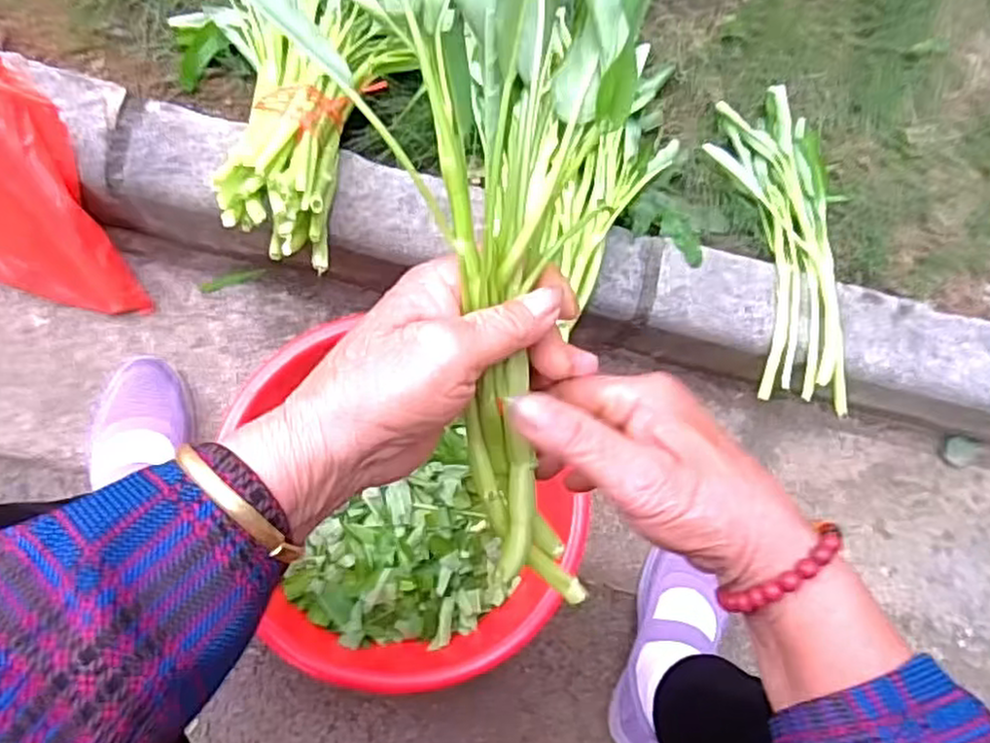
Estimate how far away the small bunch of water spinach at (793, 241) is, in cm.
75.1
